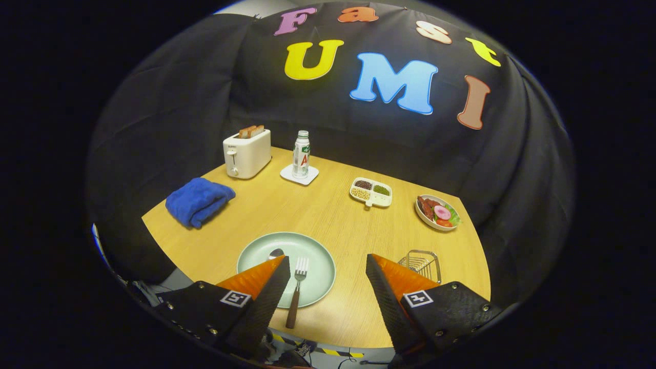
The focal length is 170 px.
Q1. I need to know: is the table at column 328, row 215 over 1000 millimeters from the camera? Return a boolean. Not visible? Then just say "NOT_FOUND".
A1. false

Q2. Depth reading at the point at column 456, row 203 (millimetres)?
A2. 590

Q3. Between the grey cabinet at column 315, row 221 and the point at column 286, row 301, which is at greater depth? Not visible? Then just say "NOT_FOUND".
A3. NOT_FOUND

